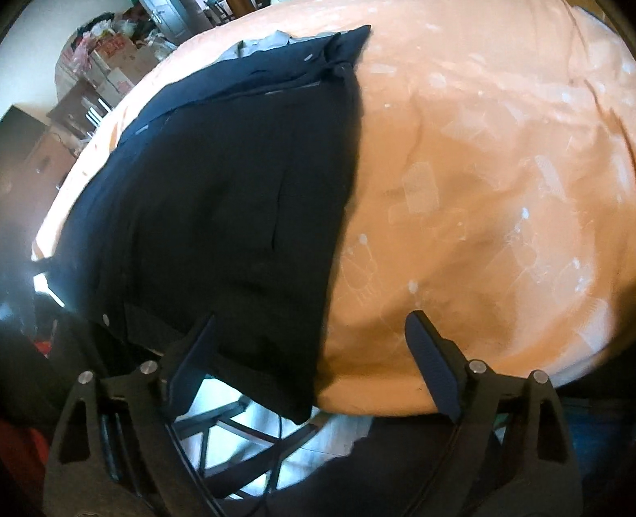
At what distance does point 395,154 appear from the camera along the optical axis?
14.2 cm

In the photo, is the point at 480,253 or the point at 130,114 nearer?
the point at 480,253

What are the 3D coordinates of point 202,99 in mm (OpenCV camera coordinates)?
(-160, -220, 270)

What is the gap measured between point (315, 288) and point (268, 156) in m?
0.11

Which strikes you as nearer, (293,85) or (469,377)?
(469,377)

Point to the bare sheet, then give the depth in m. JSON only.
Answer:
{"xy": [478, 196], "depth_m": 0.107}

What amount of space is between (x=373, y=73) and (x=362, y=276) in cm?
22.3

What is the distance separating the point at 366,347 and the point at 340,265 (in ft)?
0.14

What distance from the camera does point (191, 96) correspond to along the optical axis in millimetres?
290

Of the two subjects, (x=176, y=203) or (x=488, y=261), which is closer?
(x=488, y=261)

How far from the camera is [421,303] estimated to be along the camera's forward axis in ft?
0.36

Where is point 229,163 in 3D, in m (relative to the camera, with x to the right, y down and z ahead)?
(-0.073, -0.079, 0.187)

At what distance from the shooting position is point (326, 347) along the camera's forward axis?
0.12m

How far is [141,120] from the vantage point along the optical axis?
1.072 ft

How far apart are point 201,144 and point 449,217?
9.09 inches

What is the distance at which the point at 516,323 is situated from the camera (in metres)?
0.09

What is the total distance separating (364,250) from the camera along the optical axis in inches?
5.01

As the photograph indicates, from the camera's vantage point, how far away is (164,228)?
0.18m
